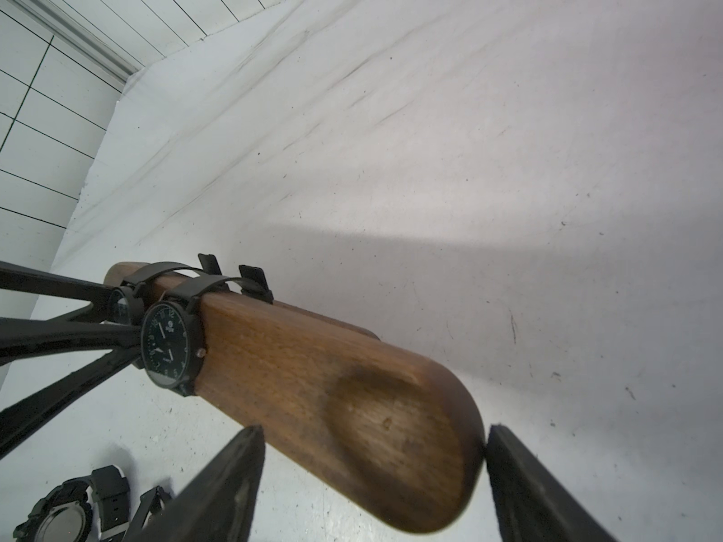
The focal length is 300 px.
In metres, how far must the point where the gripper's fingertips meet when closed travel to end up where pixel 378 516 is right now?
0.02

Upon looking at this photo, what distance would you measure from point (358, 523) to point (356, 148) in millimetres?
240

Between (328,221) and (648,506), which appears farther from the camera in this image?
(328,221)

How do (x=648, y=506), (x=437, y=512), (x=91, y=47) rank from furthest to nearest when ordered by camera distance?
1. (x=91, y=47)
2. (x=648, y=506)
3. (x=437, y=512)

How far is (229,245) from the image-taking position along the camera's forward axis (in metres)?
0.30

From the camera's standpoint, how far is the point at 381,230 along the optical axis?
21.6 cm

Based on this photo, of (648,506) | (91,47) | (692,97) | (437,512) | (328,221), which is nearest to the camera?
(437,512)

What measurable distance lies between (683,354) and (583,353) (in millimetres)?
36

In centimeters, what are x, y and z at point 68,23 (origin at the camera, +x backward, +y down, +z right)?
(-53.9, -39.6, -50.0)

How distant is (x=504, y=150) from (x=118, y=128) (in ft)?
2.16

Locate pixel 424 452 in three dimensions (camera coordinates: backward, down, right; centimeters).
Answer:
(-9.0, 5.0, 1.9)

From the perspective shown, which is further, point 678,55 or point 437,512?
point 678,55

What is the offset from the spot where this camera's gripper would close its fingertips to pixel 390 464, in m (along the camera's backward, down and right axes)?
(0.000, 0.006, 0.005)

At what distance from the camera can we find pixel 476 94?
0.21 meters

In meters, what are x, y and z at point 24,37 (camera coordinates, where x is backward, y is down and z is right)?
(-0.517, -0.357, -0.549)

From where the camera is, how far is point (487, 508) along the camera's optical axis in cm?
14.5

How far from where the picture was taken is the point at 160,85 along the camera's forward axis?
0.51 m

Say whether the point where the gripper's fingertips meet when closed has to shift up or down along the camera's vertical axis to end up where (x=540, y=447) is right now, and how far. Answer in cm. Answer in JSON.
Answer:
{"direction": "down", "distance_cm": 2.8}

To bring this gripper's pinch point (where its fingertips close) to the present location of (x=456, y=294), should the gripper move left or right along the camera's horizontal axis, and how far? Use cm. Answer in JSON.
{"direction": "right", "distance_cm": 5.2}

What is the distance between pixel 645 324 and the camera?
13.3cm

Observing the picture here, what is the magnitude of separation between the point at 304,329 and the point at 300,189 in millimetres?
174

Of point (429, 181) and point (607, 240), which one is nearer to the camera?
point (607, 240)

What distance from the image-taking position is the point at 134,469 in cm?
28.6

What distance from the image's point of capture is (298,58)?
0.33 m

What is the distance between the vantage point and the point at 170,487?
0.26 m

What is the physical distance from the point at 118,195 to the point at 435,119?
1.617ft

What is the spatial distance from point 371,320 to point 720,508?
16.7cm
